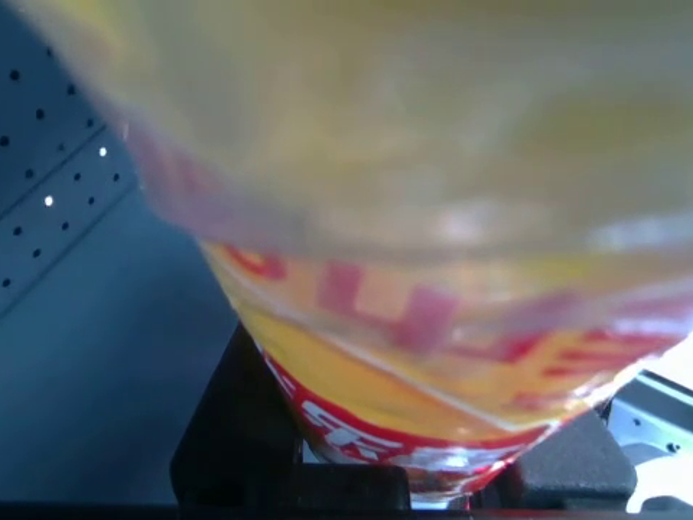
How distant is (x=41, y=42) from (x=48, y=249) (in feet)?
0.409

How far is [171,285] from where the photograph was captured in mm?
313

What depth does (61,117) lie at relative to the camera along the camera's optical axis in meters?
0.279

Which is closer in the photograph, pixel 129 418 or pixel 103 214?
pixel 129 418

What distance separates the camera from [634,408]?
435 millimetres

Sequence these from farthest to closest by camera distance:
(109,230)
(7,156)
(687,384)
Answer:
1. (687,384)
2. (109,230)
3. (7,156)

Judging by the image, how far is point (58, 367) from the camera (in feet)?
0.902

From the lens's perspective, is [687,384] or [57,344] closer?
[57,344]

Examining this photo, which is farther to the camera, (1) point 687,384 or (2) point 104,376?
(1) point 687,384

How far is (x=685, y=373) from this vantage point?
431mm

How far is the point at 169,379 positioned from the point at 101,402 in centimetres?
3.9

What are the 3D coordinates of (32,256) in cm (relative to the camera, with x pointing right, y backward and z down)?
(-19.8, -29.3, -0.2)

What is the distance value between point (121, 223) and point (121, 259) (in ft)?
0.101

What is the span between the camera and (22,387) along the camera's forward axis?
0.875ft

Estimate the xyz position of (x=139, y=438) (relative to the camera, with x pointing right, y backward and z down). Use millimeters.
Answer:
(-115, -259, 99)

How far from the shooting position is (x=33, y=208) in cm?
28.3

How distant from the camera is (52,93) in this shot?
270 mm

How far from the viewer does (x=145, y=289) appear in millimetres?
308

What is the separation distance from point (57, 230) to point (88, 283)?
4.0cm

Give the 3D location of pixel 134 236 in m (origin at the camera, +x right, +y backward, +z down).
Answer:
(-0.149, -0.330, -0.017)

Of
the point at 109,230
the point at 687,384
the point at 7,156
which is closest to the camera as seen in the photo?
the point at 7,156
